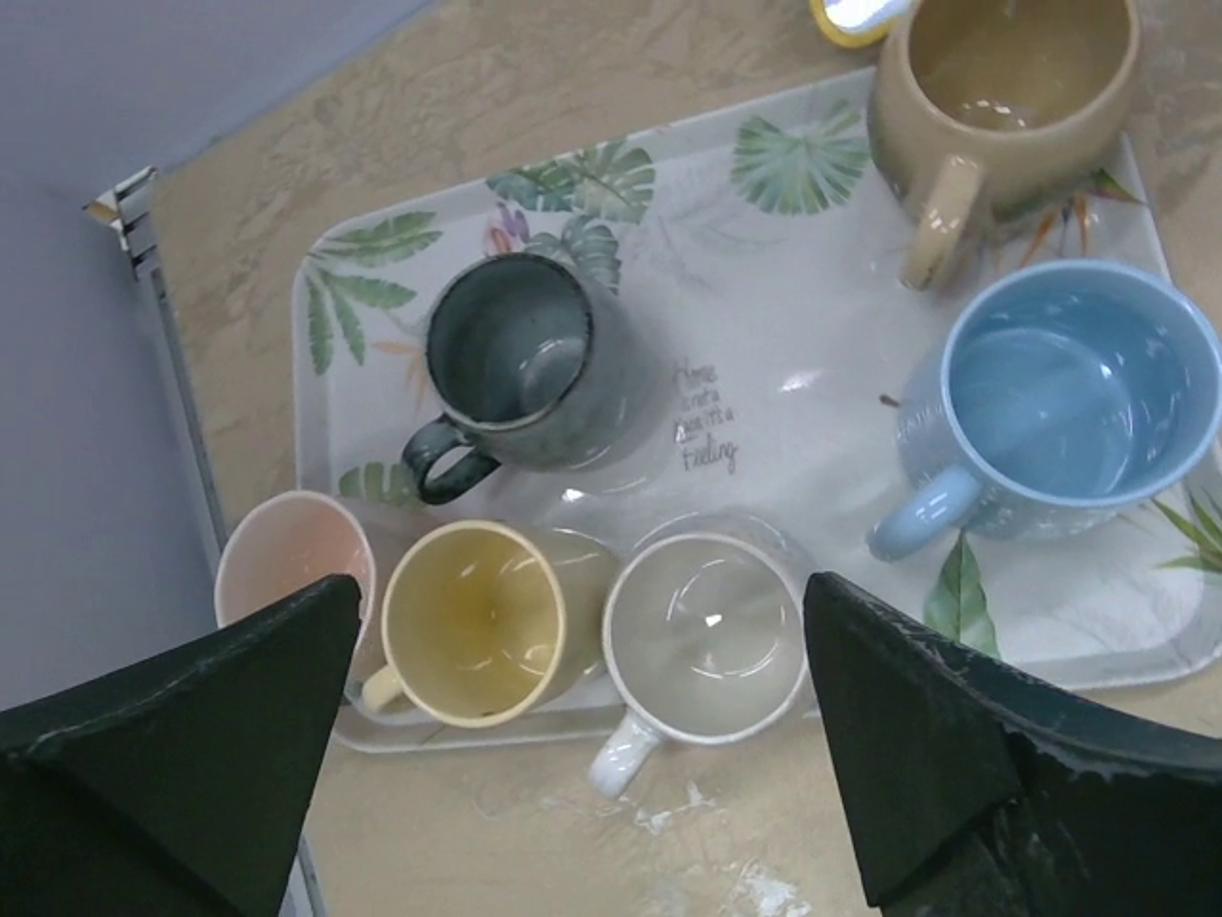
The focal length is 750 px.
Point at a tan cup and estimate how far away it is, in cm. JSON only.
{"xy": [999, 104], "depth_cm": 34.9}
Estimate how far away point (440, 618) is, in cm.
32.9
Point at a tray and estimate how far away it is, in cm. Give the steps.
Position in the image: (745, 228)
Edge pixels: (746, 509), (861, 71)
Span in pixels = sqrt((861 - 746)^2 + (509 - 71)^2) = 453 px
True span: about 23.1 cm
Depth = focal length * true span / span in pixels = 750 * 23.1 / 453 = 38.2 cm
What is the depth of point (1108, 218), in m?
0.342
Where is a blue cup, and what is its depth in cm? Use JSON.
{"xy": [1066, 402], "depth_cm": 32.7}
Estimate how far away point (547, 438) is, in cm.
31.8
